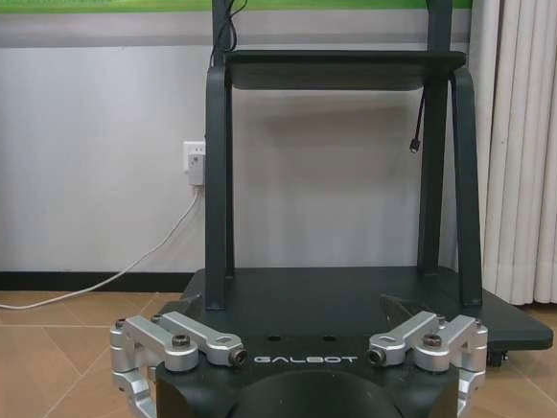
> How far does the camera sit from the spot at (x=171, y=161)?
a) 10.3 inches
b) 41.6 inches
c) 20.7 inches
b
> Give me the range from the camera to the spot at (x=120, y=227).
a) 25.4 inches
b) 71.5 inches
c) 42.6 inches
c
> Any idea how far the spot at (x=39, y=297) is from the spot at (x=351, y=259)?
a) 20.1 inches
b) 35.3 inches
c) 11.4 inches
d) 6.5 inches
b
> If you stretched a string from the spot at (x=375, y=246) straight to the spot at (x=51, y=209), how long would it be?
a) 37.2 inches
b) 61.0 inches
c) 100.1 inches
a
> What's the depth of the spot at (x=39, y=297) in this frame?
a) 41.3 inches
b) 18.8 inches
a
